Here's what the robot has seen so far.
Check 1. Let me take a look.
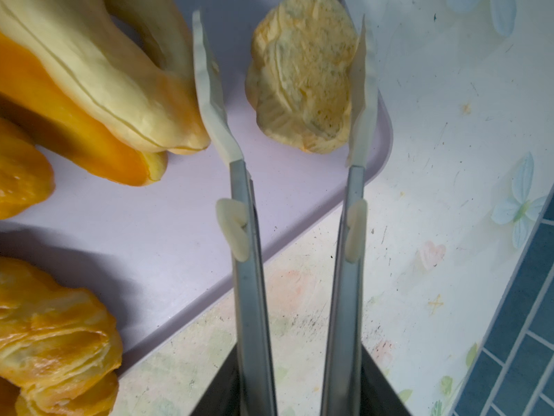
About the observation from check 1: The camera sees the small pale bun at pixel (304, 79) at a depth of 0.123 meters.
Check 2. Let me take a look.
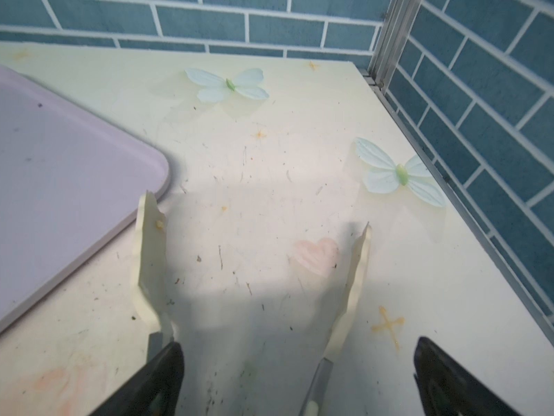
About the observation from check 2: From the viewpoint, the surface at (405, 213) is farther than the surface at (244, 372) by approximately 0.080 meters.
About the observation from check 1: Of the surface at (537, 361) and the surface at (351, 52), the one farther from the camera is the surface at (537, 361).
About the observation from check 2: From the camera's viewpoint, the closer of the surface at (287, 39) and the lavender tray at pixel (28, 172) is the lavender tray at pixel (28, 172).
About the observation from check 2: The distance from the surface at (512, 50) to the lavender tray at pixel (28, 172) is 0.463 meters.
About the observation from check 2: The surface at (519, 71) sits 0.228 meters from the camera.
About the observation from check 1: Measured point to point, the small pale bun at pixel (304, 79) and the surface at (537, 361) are 0.486 meters apart.
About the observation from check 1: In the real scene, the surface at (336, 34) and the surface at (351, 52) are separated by 0.012 meters, point to point.
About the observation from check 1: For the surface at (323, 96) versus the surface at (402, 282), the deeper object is the surface at (402, 282).
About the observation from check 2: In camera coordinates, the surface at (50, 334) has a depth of 0.140 meters.
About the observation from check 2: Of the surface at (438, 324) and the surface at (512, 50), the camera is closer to the surface at (438, 324).
